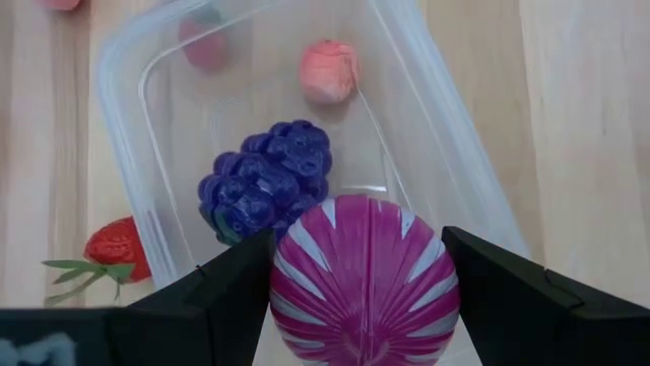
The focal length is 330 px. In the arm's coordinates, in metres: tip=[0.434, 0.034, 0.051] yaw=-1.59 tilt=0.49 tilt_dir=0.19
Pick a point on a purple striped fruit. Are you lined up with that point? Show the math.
Purple striped fruit: pixel (363, 280)
Going straight down, the gripper lands at: (358, 240)
Gap right in the picture ~ 0.001 m
Gap up in the picture ~ -0.008 m
Picture right, in the arm's axes = (cos(yaw), sin(yaw)) = (cos(-1.59), sin(-1.59)) = (-0.019, -1.000)
Picture up, in the arm's axes = (-sin(yaw), cos(yaw)) = (1.000, -0.019)
Move = gap right * picture right + gap up * picture up = 0.001 * (-0.019, -1.000) + (-0.008) * (1.000, -0.019) = (-0.008, -0.001) m
New position = tip + move = (0.434, 0.034) + (-0.008, -0.001) = (0.426, 0.033) m
Length of the move = sqrt((-0.008)**2 + (-0.001)**2) = 0.008 m
Lined up (within 0.02 m)? 0.008 < 0.02, so yes
